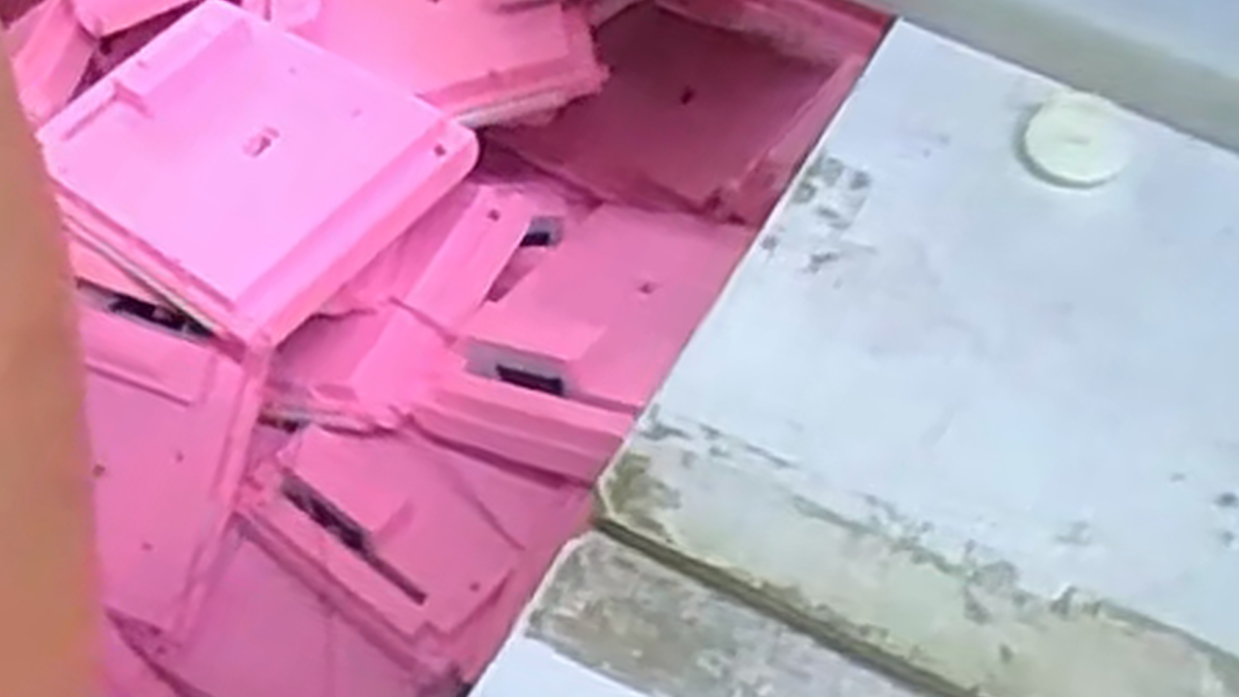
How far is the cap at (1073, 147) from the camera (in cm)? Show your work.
Edge pixels: (1016, 142), (1131, 142)
Physical size ≈ 2.7 cm
Size in pixels = 1131 - 1016 = 115 px
Focal length ≈ 1610 px
Distance from the camera = focal length * physical size / size in pixels = 1610 * 2.7 / 115 = 37.8 cm
